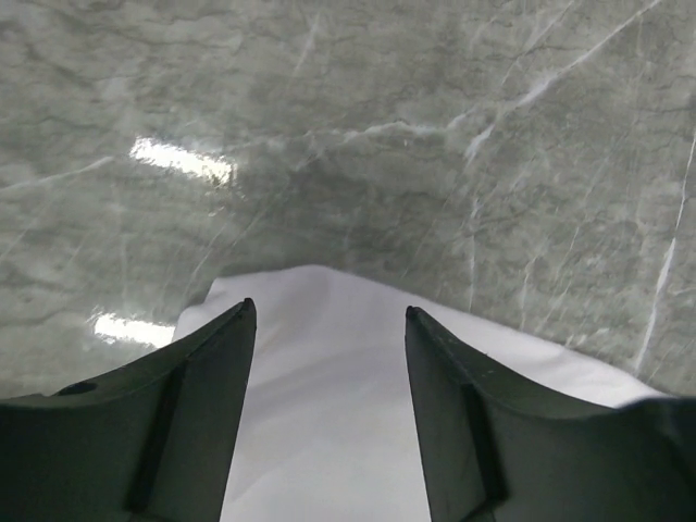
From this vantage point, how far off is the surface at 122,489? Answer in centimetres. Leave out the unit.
6.6
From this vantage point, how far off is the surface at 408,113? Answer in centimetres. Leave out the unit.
20.6
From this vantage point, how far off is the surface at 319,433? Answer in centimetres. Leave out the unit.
22.7
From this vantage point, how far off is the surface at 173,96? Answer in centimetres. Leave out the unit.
18.5
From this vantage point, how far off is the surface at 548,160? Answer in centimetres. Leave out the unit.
22.5
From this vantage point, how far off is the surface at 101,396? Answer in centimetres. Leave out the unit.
6.9
